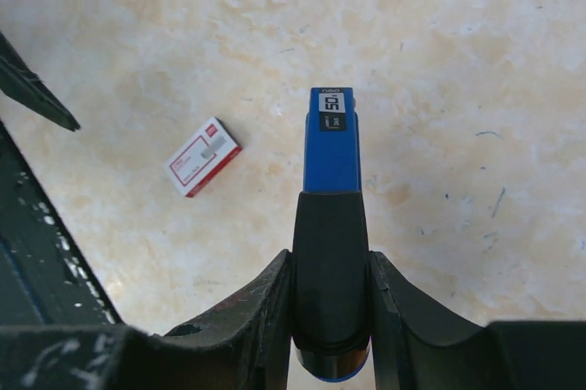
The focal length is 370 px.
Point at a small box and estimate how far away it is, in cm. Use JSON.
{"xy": [211, 148], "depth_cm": 33.3}
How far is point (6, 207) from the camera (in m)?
0.392
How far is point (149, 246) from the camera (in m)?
0.353
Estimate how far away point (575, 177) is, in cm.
27.6
